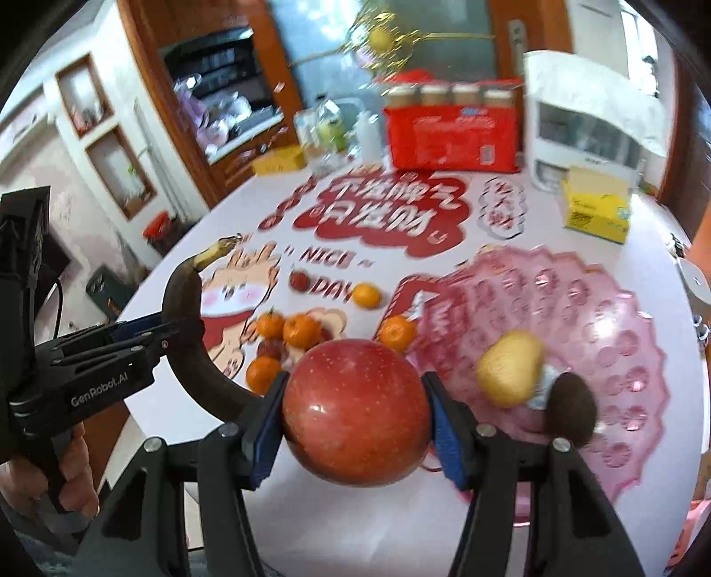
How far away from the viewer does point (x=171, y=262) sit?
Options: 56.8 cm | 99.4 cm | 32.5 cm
56.8 cm
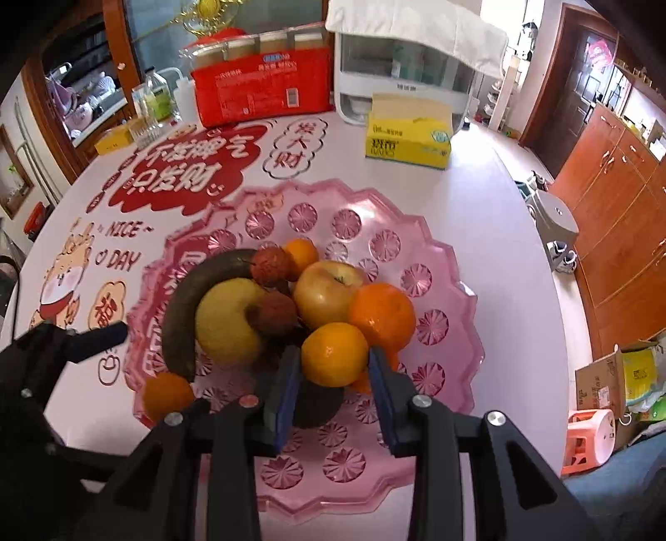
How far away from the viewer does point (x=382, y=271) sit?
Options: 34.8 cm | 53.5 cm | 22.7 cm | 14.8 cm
22.7 cm
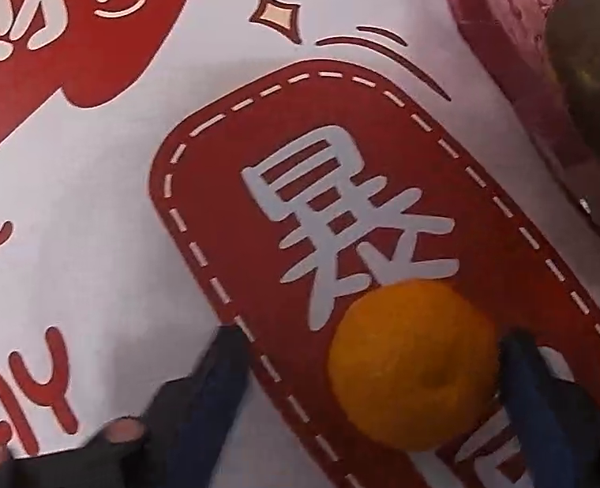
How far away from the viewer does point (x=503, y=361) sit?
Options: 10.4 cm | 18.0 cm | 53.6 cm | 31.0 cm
10.4 cm
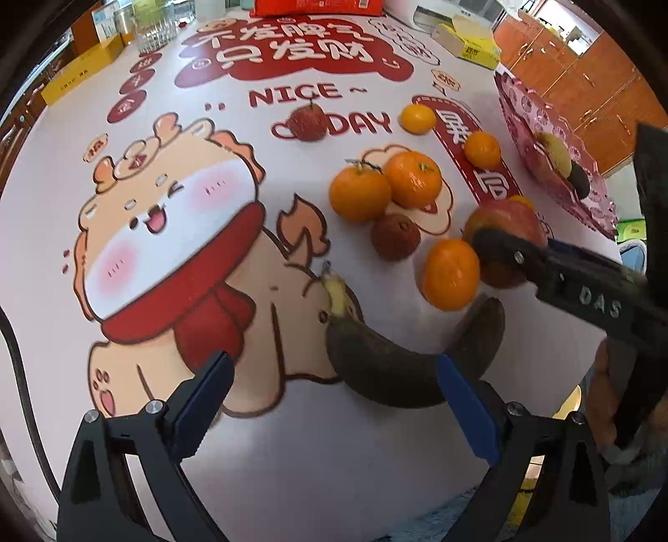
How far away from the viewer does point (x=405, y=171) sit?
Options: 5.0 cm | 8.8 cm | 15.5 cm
15.5 cm
